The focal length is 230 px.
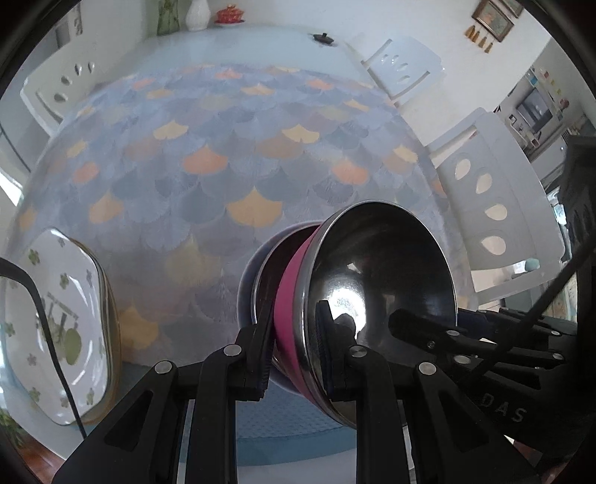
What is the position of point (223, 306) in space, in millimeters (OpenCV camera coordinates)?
(-67, 53, 201)

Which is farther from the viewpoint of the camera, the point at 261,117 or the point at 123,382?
the point at 261,117

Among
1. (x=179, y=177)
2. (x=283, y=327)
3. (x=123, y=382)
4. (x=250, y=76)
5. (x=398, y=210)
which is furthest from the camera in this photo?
(x=250, y=76)

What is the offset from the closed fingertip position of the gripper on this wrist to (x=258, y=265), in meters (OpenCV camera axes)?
(-0.023, -0.025, 0.009)

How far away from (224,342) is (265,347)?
0.128 meters

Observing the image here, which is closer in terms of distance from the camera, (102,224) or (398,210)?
(398,210)

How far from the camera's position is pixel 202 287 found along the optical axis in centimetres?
20.3

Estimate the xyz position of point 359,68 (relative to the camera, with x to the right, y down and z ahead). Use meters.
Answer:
(0.186, -0.529, 0.498)

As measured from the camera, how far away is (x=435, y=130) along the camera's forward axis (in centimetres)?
41.7

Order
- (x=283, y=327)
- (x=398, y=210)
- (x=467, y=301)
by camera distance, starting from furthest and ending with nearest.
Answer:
(x=467, y=301) → (x=398, y=210) → (x=283, y=327)

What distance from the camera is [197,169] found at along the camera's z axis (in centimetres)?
24.9

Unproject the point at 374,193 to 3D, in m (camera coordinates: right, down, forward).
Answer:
(0.108, -0.076, 0.293)

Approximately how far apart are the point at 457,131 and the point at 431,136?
76 millimetres

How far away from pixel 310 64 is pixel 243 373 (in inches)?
24.69

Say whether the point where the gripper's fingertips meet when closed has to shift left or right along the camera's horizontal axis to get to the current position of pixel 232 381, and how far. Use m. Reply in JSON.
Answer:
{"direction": "left", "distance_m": 0.021}

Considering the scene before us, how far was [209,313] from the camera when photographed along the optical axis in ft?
0.641

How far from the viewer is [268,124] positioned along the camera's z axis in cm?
30.2

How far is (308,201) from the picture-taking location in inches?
10.38

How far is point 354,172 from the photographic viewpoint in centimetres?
29.9

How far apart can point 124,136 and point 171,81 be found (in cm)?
17.9

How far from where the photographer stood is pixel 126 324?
0.170 meters

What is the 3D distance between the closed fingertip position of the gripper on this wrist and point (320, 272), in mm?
27

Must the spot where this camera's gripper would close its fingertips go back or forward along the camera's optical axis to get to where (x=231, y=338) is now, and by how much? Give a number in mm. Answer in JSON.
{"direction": "forward", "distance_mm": 61}

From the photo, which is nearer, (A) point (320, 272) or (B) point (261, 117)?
(A) point (320, 272)

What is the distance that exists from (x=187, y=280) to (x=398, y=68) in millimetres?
799

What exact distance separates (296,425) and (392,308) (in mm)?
144

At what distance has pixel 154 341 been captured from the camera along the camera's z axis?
172 millimetres
